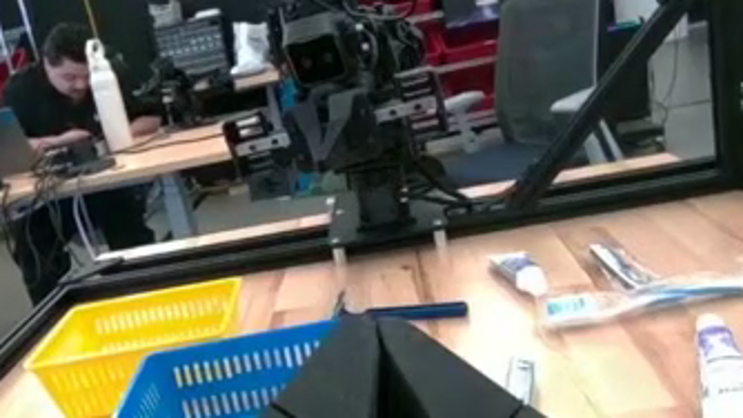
end-effector offset to the toothpaste tube located at [737, 401] - 219 mm right, then 163 mm down, then 234 mm forward
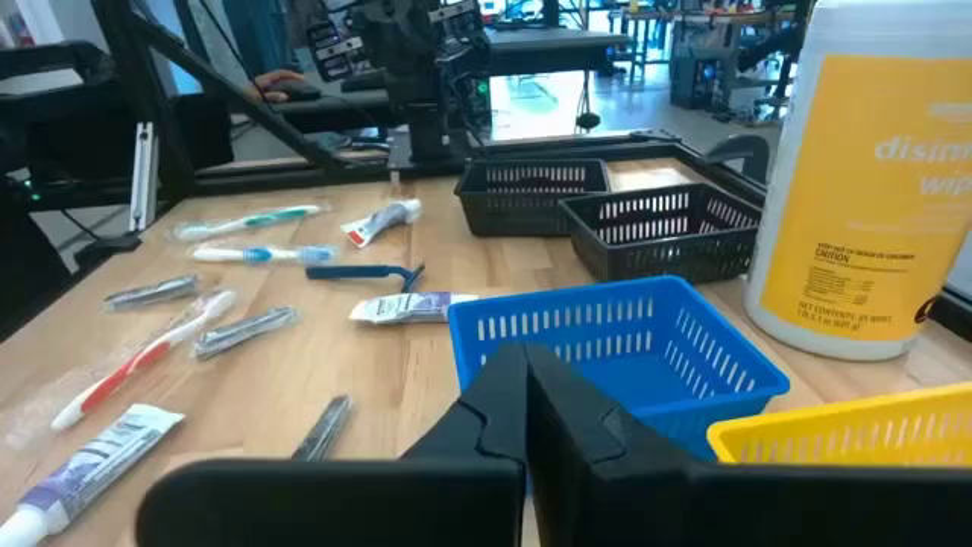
end-effector offset to the yellow tray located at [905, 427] - 179 mm right, then 84 mm down, then 85 mm forward
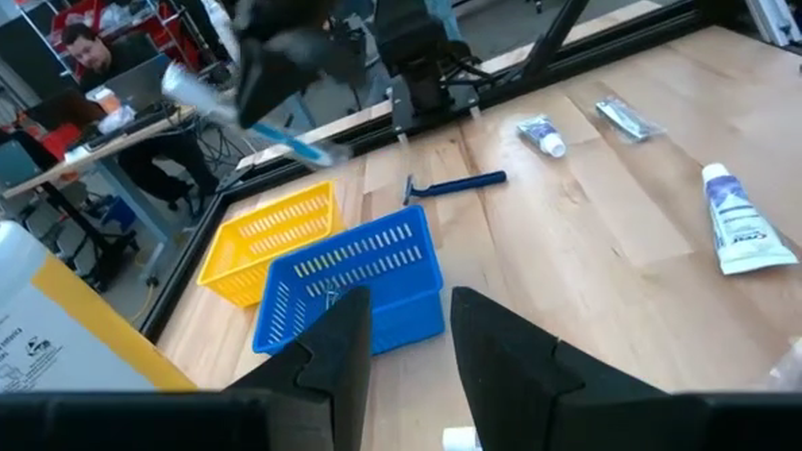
end-effector offset to the white canister located at [35, 335] - 211 mm left, then 89 mm down, then 123 mm forward
